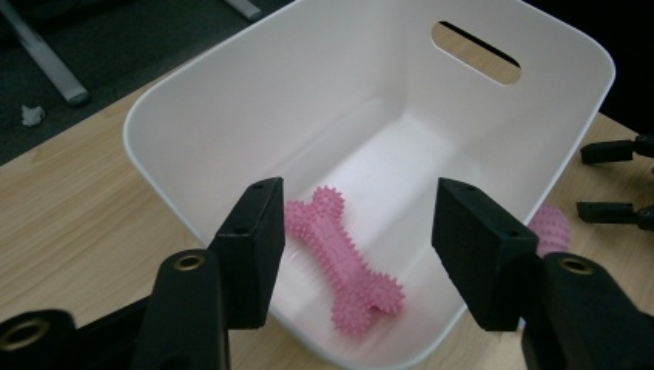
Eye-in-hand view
I'd like the distance from the camera to the bone.
I'd estimate 0.254 m.
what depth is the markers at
I'd need a view that shows the markers, and this one doesn't.
Of the spot at [116, 76] and the spot at [543, 150], which lies nearer to the camera?
That's the spot at [543, 150].
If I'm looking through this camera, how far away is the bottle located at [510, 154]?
This photo doesn't show any bottle.
